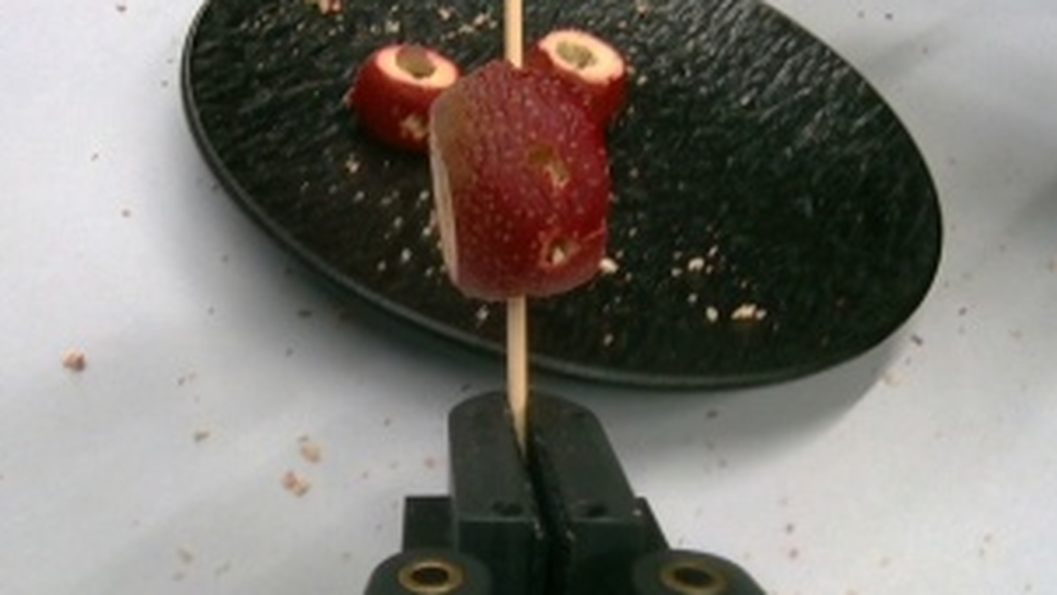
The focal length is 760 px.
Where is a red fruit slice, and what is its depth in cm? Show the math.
Position in the image: (523, 187)
Edges: (511, 67), (530, 297)
Apparent span = sqrt((530 - 511)^2 + (297 - 67)^2) = 231 px
True span: about 2.6 cm
Distance = focal length * true span / apparent span = 760 * 2.6 / 231 = 8.6 cm
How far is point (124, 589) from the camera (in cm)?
13.4
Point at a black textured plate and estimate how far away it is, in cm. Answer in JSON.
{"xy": [775, 225], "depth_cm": 20.7}
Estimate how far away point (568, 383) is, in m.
0.178
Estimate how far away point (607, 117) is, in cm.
21.4
